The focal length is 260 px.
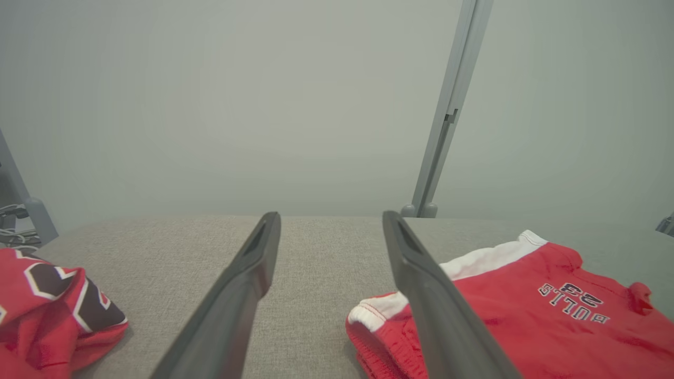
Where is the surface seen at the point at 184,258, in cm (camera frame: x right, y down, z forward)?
(-16.9, 6.4, 28.2)

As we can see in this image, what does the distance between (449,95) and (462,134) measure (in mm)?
110

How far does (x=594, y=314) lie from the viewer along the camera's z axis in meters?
0.231

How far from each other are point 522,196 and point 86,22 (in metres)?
1.113

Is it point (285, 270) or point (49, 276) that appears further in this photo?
point (285, 270)

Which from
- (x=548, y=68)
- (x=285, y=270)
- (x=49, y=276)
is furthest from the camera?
(x=548, y=68)

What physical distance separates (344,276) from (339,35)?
1.573 feet

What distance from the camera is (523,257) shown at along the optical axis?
0.972 feet

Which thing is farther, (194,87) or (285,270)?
(194,87)

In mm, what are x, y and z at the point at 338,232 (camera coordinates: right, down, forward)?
(1, 45, 363)

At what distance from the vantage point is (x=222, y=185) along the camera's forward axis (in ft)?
2.072

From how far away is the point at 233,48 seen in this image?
0.502 m

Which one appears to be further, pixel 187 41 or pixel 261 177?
pixel 261 177

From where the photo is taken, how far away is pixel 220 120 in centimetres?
56.1

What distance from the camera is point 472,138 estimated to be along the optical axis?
666 mm

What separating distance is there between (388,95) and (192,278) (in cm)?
52.4

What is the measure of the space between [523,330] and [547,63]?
0.689 meters

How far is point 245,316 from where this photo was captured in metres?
0.068

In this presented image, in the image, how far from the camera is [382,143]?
0.635m

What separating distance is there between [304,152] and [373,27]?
30.0cm

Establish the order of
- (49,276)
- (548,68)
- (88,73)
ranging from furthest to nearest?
(548,68) → (88,73) → (49,276)

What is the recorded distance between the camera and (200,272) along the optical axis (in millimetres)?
263

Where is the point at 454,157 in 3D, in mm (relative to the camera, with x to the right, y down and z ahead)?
(310, -114, 687)
